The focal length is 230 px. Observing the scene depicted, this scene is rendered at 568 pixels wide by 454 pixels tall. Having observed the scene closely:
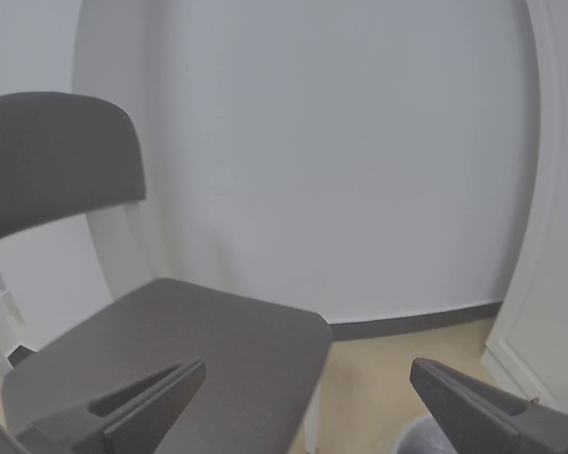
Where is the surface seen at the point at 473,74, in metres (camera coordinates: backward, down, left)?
(-0.493, -0.501, -0.576)

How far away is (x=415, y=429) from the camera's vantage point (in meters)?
0.254

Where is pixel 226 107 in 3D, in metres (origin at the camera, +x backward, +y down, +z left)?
(-0.572, -0.321, 0.155)

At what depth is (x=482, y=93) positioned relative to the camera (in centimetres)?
50.7

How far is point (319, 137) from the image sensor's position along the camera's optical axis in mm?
587

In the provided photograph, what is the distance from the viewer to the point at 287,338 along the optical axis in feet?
0.830

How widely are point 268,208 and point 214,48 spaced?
47.5 centimetres

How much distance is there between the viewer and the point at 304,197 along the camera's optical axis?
2.082 ft

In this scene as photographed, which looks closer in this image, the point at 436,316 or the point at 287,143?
the point at 287,143

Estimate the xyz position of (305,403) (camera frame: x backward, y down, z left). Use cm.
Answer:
(-18.3, 17.3, -1.9)

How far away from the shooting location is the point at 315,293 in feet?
2.366

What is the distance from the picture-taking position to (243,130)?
1.935 feet

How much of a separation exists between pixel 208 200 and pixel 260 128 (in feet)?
0.811

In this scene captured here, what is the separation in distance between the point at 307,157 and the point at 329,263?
0.322 m

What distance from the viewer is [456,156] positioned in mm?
574

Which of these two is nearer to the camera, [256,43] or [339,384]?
[256,43]

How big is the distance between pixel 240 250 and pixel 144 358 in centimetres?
47.5

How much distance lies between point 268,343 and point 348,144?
1.753 ft

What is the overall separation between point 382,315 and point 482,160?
646 mm

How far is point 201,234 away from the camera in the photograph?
67.6cm

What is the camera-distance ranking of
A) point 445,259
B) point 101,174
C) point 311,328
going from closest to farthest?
point 311,328 → point 101,174 → point 445,259

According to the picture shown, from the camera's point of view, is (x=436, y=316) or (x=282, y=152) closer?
(x=282, y=152)

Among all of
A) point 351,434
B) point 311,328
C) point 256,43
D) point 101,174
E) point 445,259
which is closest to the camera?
point 311,328
